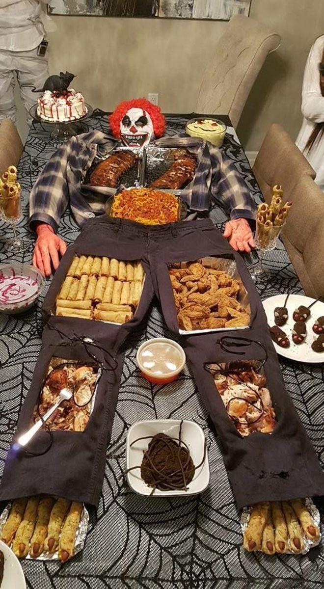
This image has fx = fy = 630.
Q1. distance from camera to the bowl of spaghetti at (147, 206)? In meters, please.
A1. 2.147 m

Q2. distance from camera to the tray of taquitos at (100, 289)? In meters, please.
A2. 1.786 m

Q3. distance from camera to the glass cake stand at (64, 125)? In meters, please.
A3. 2.734 m

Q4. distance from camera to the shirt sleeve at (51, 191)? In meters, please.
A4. 2.179 m

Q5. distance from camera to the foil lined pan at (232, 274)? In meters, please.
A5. 1.859 m

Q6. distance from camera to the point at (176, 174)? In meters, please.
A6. 2.390 m

